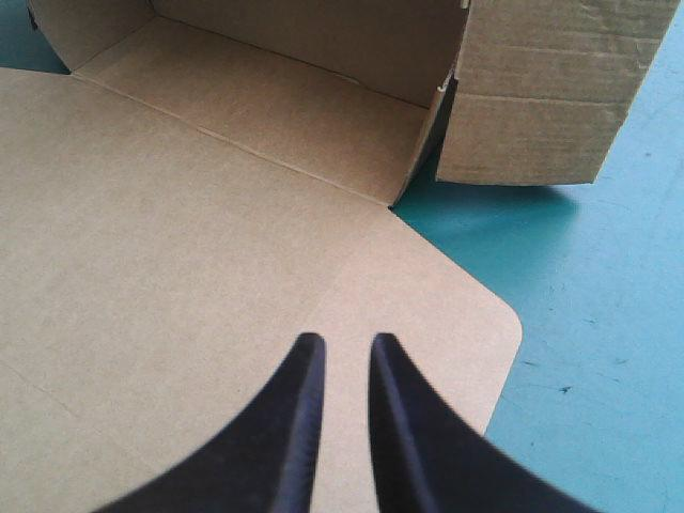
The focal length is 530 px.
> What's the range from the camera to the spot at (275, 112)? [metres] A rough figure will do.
0.37m
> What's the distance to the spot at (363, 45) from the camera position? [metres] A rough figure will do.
0.36m
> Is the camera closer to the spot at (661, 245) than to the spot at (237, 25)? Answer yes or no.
Yes
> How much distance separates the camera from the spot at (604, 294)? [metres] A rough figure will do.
0.28m
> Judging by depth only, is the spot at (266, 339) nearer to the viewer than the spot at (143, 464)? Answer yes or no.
No
